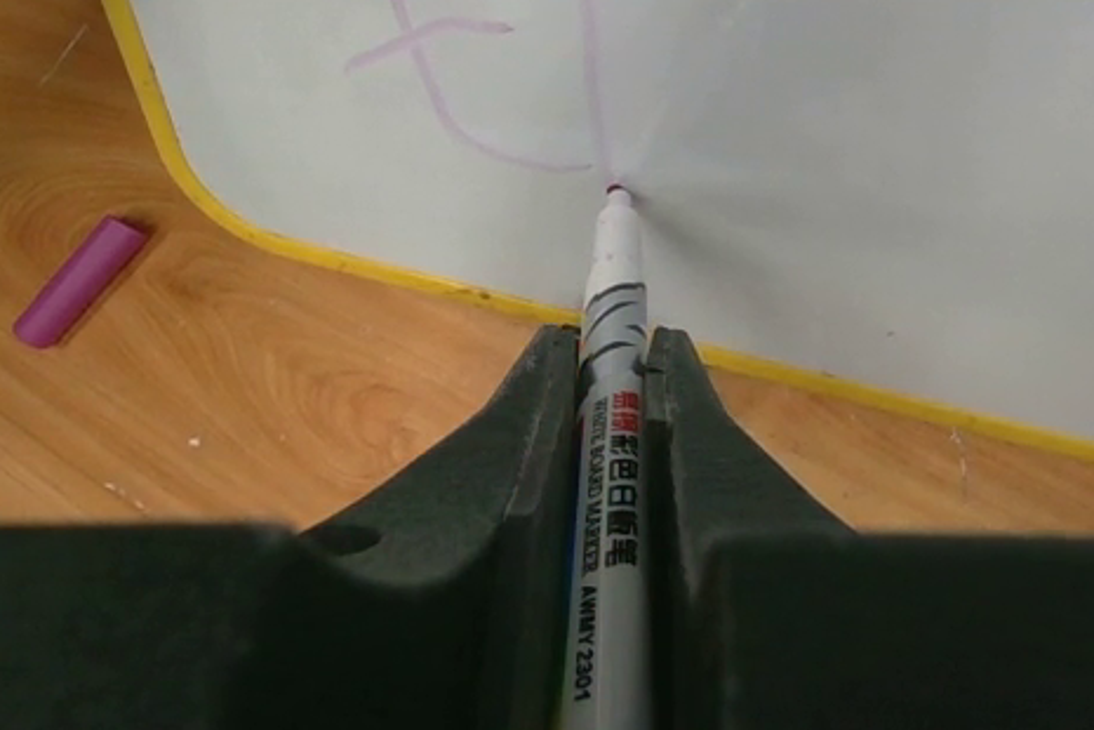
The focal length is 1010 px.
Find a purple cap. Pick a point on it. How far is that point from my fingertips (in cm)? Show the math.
Where the fingertips would meet: at (621, 357), depth: about 14.9 cm
Purple cap: at (111, 246), depth: about 27.0 cm
Ahead = object depth - fingertip depth = 27.0 - 14.9 = 12.1 cm
Right of the fingertips: about -14.2 cm
Down from the fingertips: about -1.4 cm
Straight-line distance = sqrt(ahead^2 + right^2 + down^2) = sqrt(12.1^2 + (-14.2)^2 + (-1.4)^2) = 18.7 cm
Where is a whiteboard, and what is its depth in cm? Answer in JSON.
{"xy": [1083, 3], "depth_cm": 14.4}
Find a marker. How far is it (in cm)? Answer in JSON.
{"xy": [605, 674], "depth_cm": 8.5}
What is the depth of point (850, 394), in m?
0.21
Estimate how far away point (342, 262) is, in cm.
22.8
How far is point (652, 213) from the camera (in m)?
0.19
